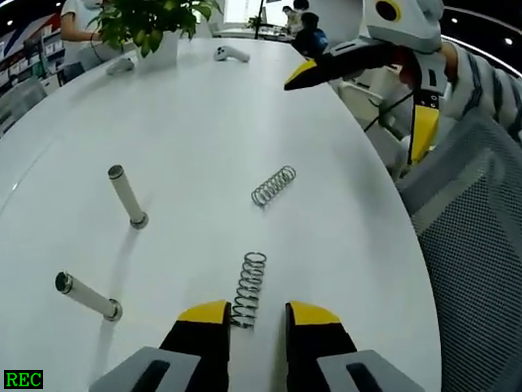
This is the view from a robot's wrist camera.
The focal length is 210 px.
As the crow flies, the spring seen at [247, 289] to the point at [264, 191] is 8.9 centimetres.
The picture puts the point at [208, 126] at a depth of 27.1 centimetres.
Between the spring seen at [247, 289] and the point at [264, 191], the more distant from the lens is the point at [264, 191].
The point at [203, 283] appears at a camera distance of 13.1 centimetres.
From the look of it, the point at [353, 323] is 11.9 centimetres from the camera.
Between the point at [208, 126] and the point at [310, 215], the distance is 18.5 centimetres.
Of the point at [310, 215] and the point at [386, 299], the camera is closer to the point at [386, 299].
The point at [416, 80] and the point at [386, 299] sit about 18.8 centimetres from each other.
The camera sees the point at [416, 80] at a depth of 12.2 centimetres.
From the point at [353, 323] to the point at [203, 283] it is 11.2 centimetres.
